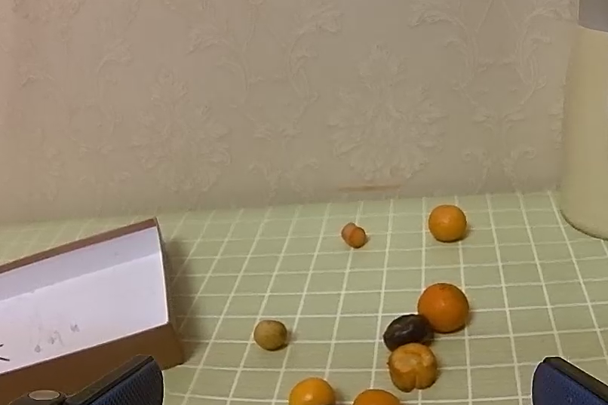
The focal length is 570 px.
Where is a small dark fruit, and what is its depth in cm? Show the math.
Pixel: (410, 329)
Endpoints: (382, 336), (430, 326)
Apparent span = √((430 − 382)² + (336 − 326)²) = 49 px
Actual span ≈ 3.8 cm
Depth = focal length × actual span ÷ apparent span = 570 × 3.8 ÷ 49 = 44.2 cm
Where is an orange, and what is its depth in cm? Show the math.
Pixel: (444, 305)
Endpoints: (426, 288), (464, 326)
Apparent span = √((464 − 426)² + (326 − 288)²) = 54 px
Actual span ≈ 4.5 cm
Depth = focal length × actual span ÷ apparent span = 570 × 4.5 ÷ 54 = 47.5 cm
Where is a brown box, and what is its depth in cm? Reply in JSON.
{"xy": [58, 318], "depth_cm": 54.3}
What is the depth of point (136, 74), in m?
0.65
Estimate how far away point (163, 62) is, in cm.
64.0
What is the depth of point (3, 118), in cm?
69.5
